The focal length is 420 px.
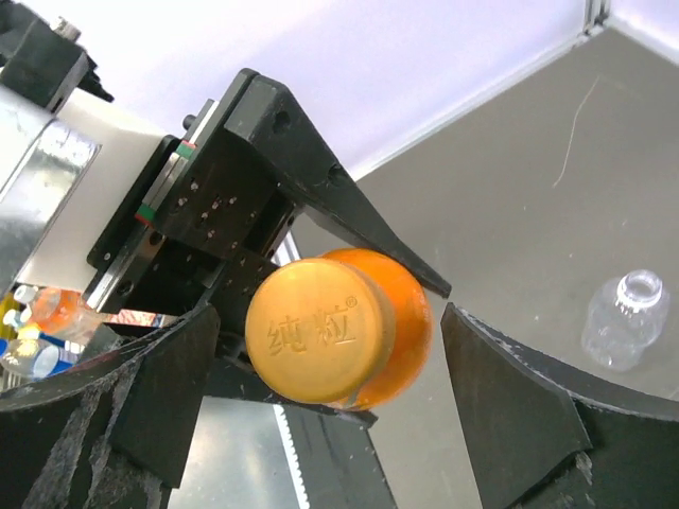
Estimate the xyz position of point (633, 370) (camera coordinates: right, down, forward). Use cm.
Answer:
(36.1, 13.8, 50.3)

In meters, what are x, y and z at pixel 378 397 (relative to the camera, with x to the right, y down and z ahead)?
(0.014, 0.049, 0.146)

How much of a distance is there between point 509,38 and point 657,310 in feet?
2.08

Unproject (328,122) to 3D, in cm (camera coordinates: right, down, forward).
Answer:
(-2.1, -26.2, 80.1)

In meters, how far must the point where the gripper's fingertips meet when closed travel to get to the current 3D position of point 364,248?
0.04

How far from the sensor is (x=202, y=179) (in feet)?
0.44

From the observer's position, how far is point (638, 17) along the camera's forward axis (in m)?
0.73

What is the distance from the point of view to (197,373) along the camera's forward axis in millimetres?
131

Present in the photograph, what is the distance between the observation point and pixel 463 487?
51.8 centimetres

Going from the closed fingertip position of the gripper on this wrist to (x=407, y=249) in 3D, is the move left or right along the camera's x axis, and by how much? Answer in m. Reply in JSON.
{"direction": "right", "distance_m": 0.033}

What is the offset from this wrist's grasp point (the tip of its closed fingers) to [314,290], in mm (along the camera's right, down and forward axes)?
(-3, -11, -36)

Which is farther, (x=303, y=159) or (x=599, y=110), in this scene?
(x=599, y=110)

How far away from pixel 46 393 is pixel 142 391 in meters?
0.02

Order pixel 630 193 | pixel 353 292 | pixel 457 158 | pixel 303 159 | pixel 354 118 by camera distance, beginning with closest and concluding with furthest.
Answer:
pixel 353 292 < pixel 303 159 < pixel 630 193 < pixel 457 158 < pixel 354 118

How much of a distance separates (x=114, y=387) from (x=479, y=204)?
2.246ft

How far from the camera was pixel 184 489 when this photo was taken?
660 millimetres

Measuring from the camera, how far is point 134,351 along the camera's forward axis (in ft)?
0.32

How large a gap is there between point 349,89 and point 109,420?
2.519 ft

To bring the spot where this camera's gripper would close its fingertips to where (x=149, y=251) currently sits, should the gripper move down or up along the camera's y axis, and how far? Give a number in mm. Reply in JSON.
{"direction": "up", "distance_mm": 22}

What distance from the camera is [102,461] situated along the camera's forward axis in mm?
76

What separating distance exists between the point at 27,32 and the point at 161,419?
0.291 ft

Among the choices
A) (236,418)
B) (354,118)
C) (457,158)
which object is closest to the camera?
(236,418)

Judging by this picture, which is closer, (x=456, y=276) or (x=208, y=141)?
(x=208, y=141)

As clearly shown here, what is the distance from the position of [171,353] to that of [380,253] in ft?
0.31

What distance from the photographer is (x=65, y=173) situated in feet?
0.27

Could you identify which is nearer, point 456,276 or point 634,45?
point 456,276

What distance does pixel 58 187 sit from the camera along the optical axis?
0.08 m
